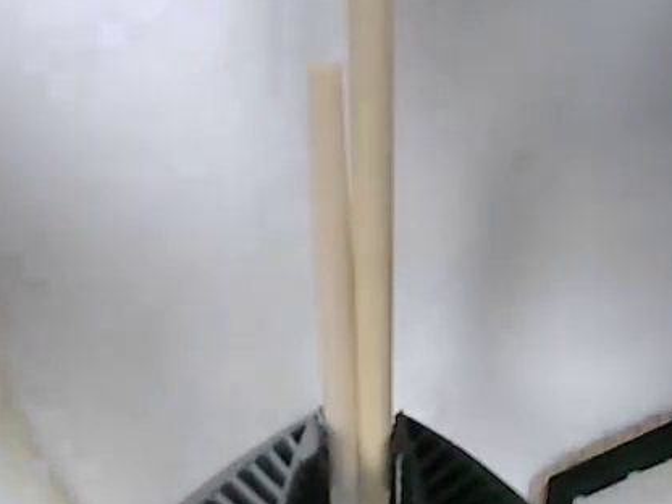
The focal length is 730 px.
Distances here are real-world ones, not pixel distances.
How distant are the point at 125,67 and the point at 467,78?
0.066 m

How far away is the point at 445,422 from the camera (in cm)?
18.0

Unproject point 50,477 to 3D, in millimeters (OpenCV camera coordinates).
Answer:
(-73, 58, 191)

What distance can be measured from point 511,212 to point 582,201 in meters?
0.015

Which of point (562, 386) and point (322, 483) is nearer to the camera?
point (322, 483)

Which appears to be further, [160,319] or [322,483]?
[160,319]

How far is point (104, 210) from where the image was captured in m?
0.160

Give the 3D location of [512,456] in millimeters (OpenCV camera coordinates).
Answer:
(46, 53, 183)

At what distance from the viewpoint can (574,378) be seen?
0.570ft

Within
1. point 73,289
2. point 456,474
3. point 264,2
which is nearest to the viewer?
point 456,474

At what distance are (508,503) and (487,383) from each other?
7.3 cm

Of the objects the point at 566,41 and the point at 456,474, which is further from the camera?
the point at 566,41

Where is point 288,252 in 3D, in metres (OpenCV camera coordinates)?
(-0.010, 0.000, 0.162)

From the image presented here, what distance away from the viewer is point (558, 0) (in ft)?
0.457

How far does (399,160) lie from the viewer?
153mm

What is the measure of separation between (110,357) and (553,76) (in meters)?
0.117

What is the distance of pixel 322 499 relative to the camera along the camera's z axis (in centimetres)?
11.8

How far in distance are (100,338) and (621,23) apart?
131 mm

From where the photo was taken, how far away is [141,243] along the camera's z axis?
6.41 inches

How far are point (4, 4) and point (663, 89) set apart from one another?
0.127 m

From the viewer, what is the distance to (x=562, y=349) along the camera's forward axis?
0.559 feet

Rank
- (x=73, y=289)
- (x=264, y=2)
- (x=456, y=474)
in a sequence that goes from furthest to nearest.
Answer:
1. (x=73, y=289)
2. (x=264, y=2)
3. (x=456, y=474)

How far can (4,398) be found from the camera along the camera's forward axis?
18.1cm
